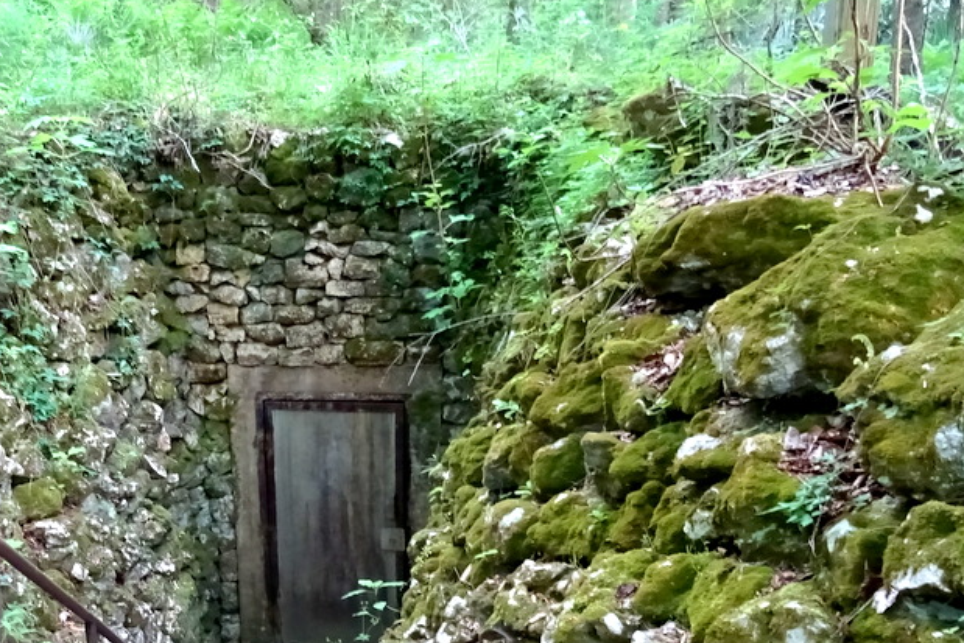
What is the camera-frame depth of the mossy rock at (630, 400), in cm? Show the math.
Edge pixels: (631, 365), (631, 433)
Real size across the line of sight ≈ 18.7 cm
Size in pixels = 433 - 365 = 68 px
Focal length ≈ 850 px
Distance = focal length × real size / size in pixels = 850 × 18.7 / 68 = 233.8 cm
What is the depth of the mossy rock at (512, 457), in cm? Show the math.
Edge pixels: (530, 423), (489, 491)
Real size across the line of sight ≈ 26.9 cm
Size in pixels = √((530 - 489)² + (491 - 423)²) = 79 px
Distance = focal length × real size / size in pixels = 850 × 26.9 / 79 = 289.4 cm
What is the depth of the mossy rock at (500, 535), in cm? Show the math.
Edge pixels: (461, 579), (539, 505)
Real size across the line of sight ≈ 33.6 cm
Size in pixels = √((539 - 461)² + (579 - 505)²) = 108 px
Distance = focal length × real size / size in pixels = 850 × 33.6 / 108 = 264.4 cm
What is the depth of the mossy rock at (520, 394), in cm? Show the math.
Edge pixels: (534, 368), (500, 411)
Real size across the line of sight ≈ 19.5 cm
Size in pixels = √((534 - 500)² + (411 - 368)²) = 55 px
Distance = focal length × real size / size in pixels = 850 × 19.5 / 55 = 301.4 cm
